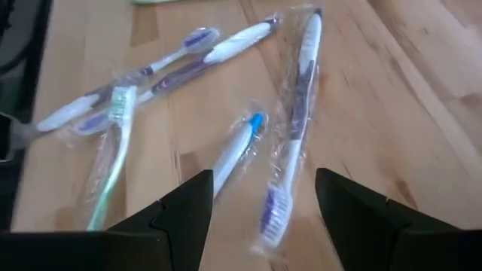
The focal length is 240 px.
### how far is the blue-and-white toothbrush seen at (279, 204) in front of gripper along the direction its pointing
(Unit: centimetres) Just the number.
1.6

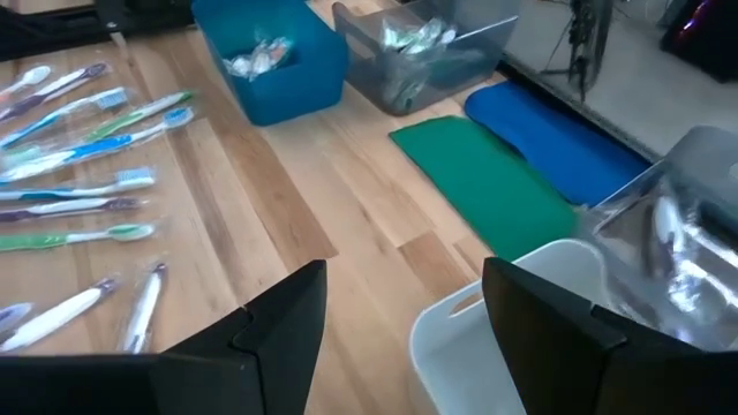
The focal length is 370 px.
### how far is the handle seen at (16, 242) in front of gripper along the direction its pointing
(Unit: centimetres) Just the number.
16.9

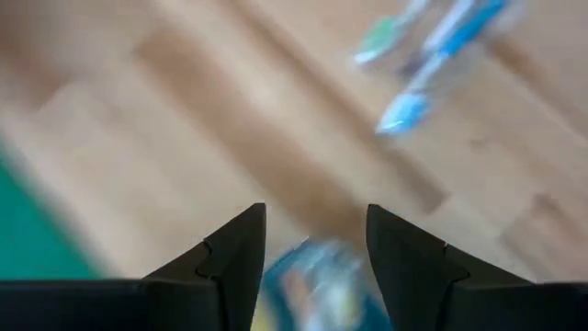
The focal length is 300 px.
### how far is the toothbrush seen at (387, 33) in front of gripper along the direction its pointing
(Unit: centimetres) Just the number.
13.0

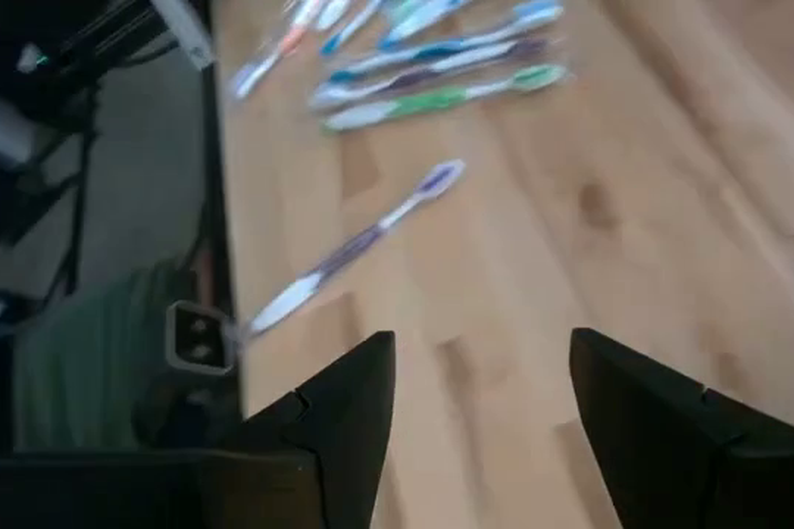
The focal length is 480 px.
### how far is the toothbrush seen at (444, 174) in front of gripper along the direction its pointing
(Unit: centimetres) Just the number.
21.6

